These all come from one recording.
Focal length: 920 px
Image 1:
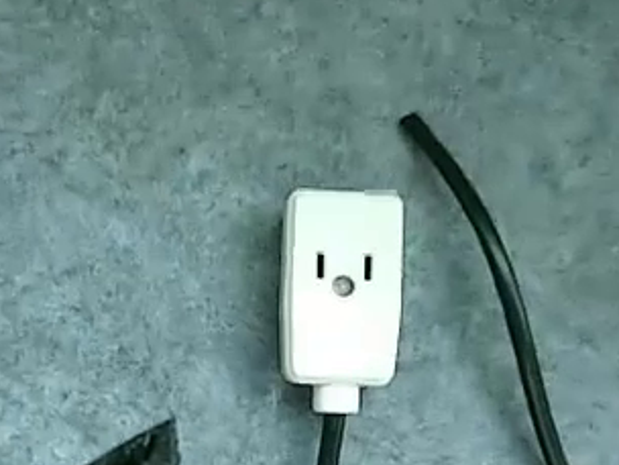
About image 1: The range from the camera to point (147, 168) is 25 centimeters.
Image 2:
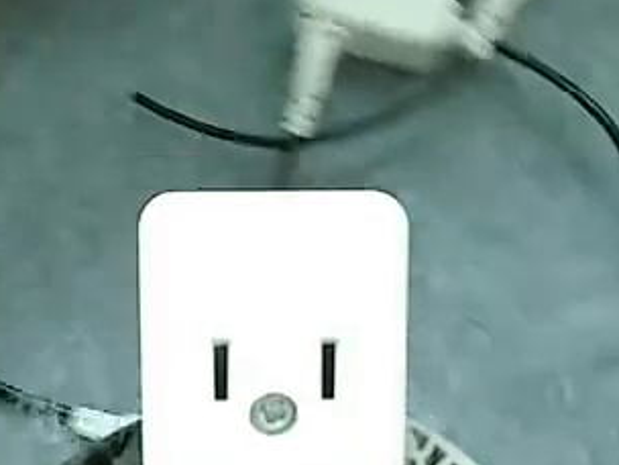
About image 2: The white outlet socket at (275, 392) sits 11 centimeters from the camera.
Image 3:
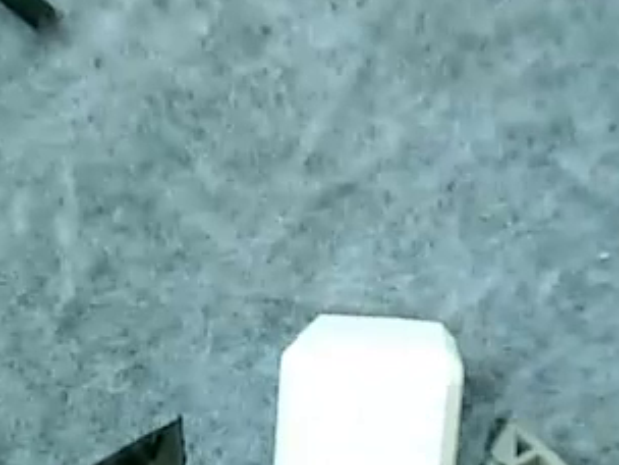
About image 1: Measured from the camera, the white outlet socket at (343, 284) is 23 centimeters away.
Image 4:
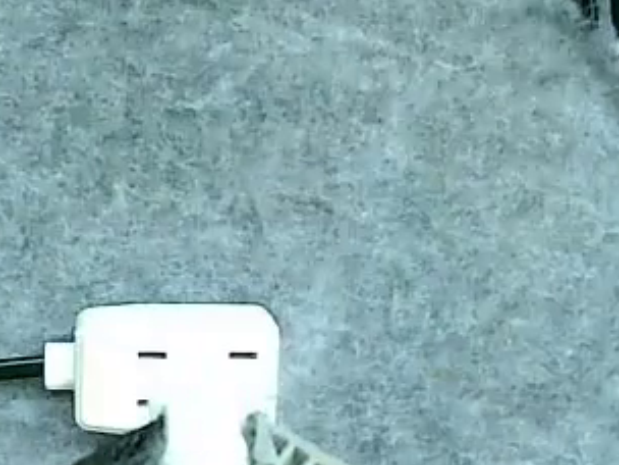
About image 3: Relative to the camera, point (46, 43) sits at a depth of 14 centimeters.
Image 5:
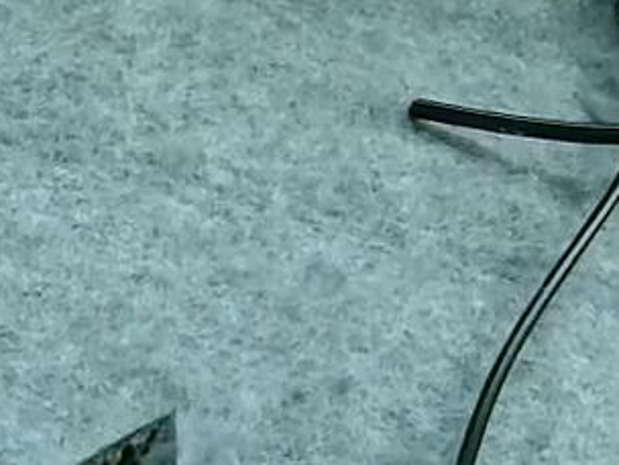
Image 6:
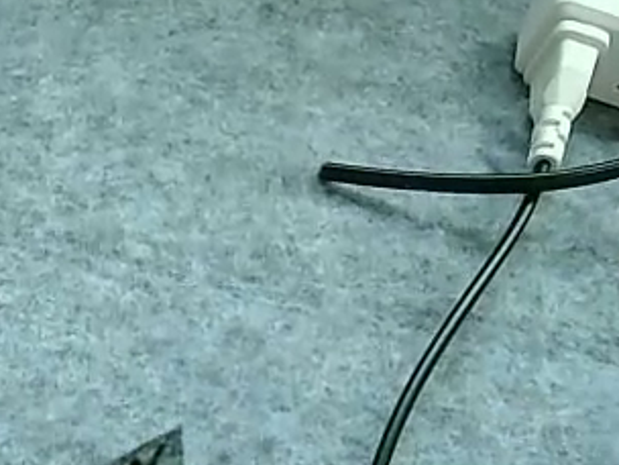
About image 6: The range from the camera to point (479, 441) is 20 centimeters.
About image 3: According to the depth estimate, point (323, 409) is 11 centimeters from the camera.
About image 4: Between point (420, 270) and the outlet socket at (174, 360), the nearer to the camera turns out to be the outlet socket at (174, 360).
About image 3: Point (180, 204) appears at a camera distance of 14 centimeters.
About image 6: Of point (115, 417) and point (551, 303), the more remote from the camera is point (551, 303).
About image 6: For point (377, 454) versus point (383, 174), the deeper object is point (383, 174).
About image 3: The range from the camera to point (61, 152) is 14 centimeters.
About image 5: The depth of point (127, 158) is 22 centimeters.
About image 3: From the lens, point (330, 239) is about 14 centimeters away.
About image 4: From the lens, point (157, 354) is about 21 centimeters away.
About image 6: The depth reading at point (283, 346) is 20 centimeters.
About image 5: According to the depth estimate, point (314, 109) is 24 centimeters from the camera.
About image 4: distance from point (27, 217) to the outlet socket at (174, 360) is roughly 5 centimeters
